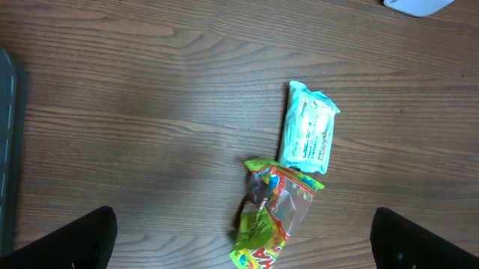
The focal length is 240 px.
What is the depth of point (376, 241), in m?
0.08
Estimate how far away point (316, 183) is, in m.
0.35
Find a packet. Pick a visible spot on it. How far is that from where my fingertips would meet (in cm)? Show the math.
Where the fingertips would meet: pixel (238, 221), depth ≈ 9.5 cm
Packet: pixel (304, 150), depth ≈ 34.1 cm
Forward = object depth - fingertip depth = 34.1 - 9.5 = 24.6 cm
Right of the fingertips ≈ 9.1 cm
Down from the fingertips ≈ -1.2 cm
Total distance = √(forward² + right² + down²) = √(24.6² + 9.1² + (-1.2)²) = 26.3 cm
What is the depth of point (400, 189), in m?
0.41
